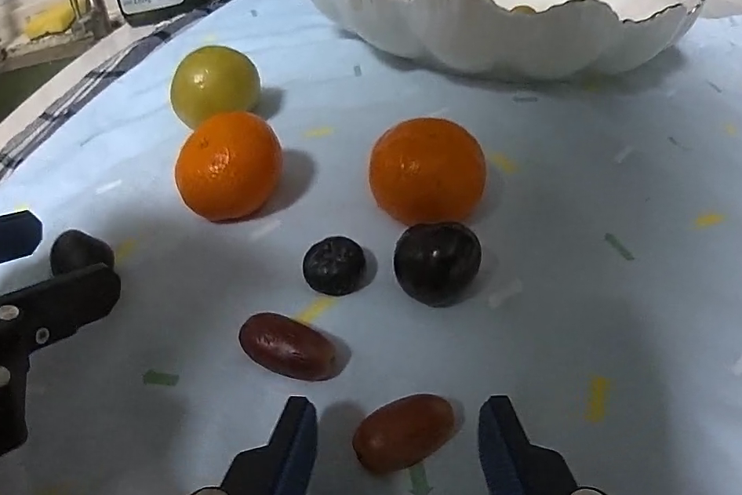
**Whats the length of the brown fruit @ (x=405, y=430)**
Based on the photo, the length of the brown fruit @ (x=405, y=430) is estimated at 2.9 centimetres.

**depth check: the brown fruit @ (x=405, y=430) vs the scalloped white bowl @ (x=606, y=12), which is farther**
Ranking the brown fruit @ (x=405, y=430) and the scalloped white bowl @ (x=606, y=12) by depth, the farther comes out as the scalloped white bowl.

